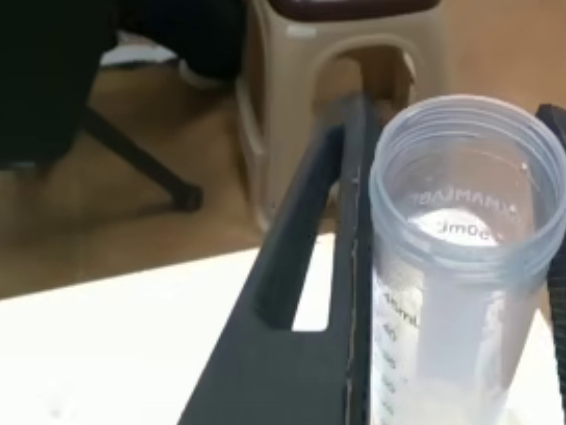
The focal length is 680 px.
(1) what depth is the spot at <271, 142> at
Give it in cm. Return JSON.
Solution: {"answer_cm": 115.6}
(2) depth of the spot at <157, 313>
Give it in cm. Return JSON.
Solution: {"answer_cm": 36.4}
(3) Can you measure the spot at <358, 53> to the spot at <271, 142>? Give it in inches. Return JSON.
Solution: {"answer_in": 16.7}
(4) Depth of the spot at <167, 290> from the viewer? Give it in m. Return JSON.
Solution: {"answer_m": 0.372}
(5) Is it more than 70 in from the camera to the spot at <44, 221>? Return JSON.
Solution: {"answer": false}
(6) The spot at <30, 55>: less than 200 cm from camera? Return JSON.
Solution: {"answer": true}
